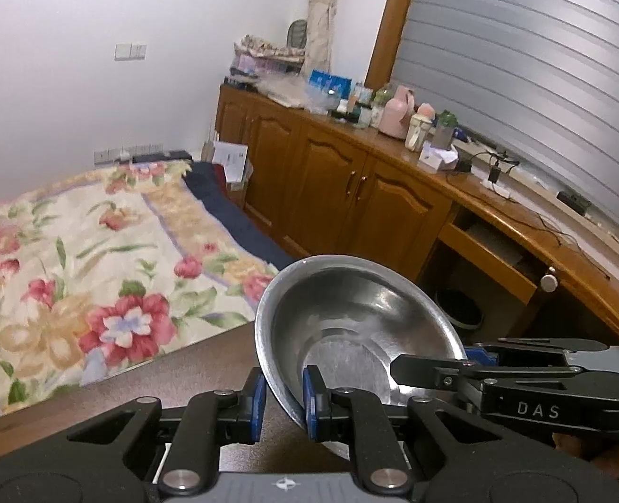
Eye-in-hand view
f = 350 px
the surface at 415,379 ↔ the surface at 529,108 distance (centimeters) = 152.4
the surface at 159,174 distance to camera (centimeters) = 115.5
real distance the surface at 86,229 to the surface at 458,67 (centimeters) = 164.6
the surface at 256,273 distance from lens (centimeters) = 85.9
which farther the surface at 529,108 vs the surface at 458,67 = surface at 458,67
range the surface at 159,174 to the surface at 274,411 (centimeters) = 110.2
sensor-to-surface at 274,411 distance (centimeters) = 26.4
the surface at 415,379 z distance from camera (centimeters) = 18.7
